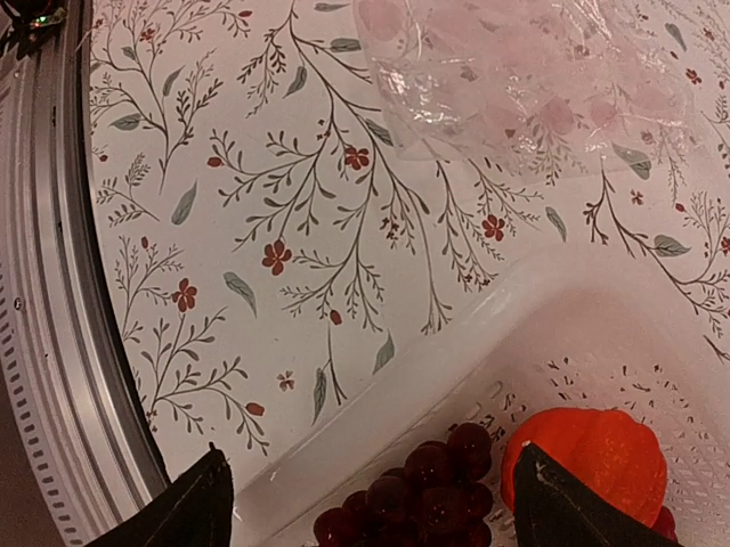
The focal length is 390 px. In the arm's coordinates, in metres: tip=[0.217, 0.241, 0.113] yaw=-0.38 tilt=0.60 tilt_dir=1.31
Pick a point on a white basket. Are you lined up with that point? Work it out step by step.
White basket: at (582, 327)
Where the gripper would land if lowered straight down: (387, 400)
Error right in the picture ~ 0.112 m
Error up in the picture ~ 0.033 m
Picture right, in the arm's axes = (cos(yaw), sin(yaw)) = (cos(-0.38), sin(-0.38)) = (0.929, -0.371)
Picture up, in the arm's axes = (-sin(yaw), cos(yaw)) = (0.371, 0.929)
Move = error right * picture right + error up * picture up = 0.112 * (0.929, -0.371) + 0.033 * (0.371, 0.929) = (0.116, -0.011) m
Goal = tip + move = (0.217, 0.241) + (0.116, -0.011) = (0.333, 0.230) m
Distance to move = sqrt(0.116**2 + (-0.011)**2) = 0.117 m
Lined up (within 0.02 m)? 0.117 >= 0.02, so no
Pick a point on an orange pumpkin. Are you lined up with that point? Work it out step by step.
Orange pumpkin: at (609, 450)
Where the gripper would land if lowered straight down: (387, 400)
Error right in the picture ~ 0.087 m
Error up in the picture ~ -0.014 m
Picture right, in the arm's axes = (cos(yaw), sin(yaw)) = (cos(-0.38), sin(-0.38)) = (0.929, -0.371)
Picture up, in the arm's axes = (-sin(yaw), cos(yaw)) = (0.371, 0.929)
Move = error right * picture right + error up * picture up = 0.087 * (0.929, -0.371) + (-0.014) * (0.371, 0.929) = (0.076, -0.045) m
Goal = tip + move = (0.217, 0.241) + (0.076, -0.045) = (0.293, 0.196) m
Distance to move = sqrt(0.076**2 + (-0.045)**2) = 0.088 m
Lined up (within 0.02 m)? 0.088 >= 0.02, so no
